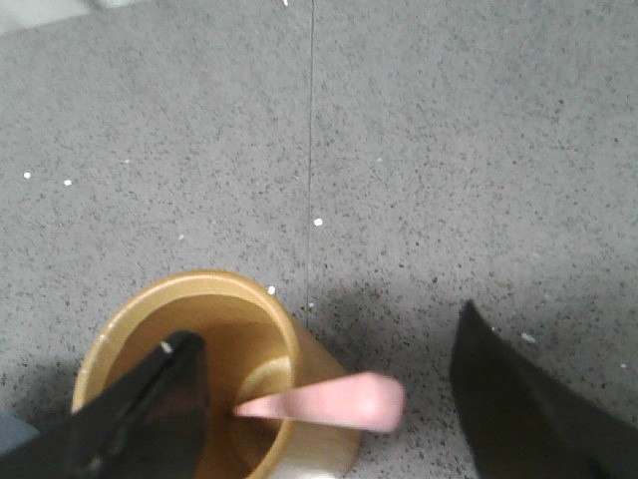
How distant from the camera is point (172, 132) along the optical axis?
406mm

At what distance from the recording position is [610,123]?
0.31m

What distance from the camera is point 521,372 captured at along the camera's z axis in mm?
88

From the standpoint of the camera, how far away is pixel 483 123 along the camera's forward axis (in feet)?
1.10

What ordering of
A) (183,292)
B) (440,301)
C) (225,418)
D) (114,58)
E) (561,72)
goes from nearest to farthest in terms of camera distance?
(183,292) → (225,418) → (440,301) → (561,72) → (114,58)

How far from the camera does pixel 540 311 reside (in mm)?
272

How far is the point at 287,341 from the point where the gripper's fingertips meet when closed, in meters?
0.04

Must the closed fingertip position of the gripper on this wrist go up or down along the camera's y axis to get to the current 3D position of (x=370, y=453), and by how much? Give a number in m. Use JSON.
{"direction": "down", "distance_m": 0.087}

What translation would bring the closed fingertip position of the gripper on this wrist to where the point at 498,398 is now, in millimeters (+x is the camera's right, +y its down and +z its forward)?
(29, -2, -30)

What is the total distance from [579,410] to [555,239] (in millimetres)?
235

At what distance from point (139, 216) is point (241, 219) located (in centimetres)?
8.6

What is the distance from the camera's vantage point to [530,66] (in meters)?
0.35

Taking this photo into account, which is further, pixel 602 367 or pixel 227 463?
pixel 602 367

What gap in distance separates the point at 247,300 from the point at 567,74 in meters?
0.28

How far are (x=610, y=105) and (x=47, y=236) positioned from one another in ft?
1.36

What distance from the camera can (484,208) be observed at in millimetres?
307

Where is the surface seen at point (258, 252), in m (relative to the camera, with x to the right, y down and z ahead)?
(-0.039, 0.017, 0.334)

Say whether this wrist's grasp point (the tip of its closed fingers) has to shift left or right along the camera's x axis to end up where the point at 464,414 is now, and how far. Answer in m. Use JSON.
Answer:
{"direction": "right", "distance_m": 0.028}

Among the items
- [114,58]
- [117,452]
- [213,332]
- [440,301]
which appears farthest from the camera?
[114,58]

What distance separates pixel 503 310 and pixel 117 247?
27.1cm

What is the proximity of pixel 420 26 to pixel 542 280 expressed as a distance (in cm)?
22.3

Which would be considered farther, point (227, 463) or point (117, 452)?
point (227, 463)

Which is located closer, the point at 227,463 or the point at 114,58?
the point at 227,463

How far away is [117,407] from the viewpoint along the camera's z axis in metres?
0.08

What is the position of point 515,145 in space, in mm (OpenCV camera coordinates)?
(130, -54, 322)

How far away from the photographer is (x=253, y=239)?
0.34 m

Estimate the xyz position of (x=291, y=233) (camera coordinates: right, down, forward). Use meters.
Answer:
(-0.017, 0.003, 0.334)
